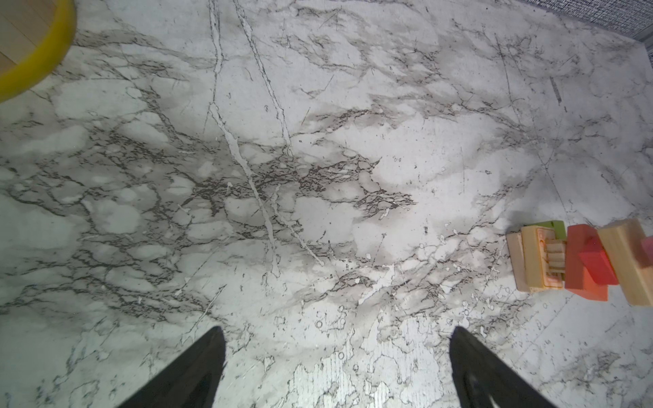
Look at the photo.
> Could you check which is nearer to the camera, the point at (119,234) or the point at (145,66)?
point at (119,234)
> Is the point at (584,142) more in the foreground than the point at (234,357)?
no
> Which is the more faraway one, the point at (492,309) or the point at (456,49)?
point at (456,49)
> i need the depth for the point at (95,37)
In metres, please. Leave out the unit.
0.19
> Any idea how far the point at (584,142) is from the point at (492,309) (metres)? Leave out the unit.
0.29
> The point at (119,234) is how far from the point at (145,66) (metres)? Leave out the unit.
0.14
